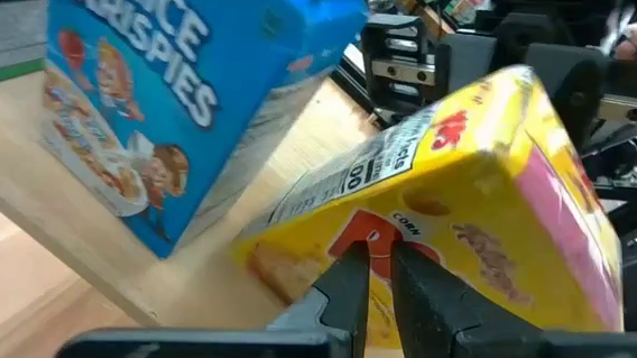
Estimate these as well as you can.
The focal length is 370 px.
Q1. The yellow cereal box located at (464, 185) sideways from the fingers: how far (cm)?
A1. right 1.8

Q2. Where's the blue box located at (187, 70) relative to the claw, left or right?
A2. left

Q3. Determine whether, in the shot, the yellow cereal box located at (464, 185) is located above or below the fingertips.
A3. above

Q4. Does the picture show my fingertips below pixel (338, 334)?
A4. no

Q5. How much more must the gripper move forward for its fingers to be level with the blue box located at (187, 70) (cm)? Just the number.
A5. 0.9

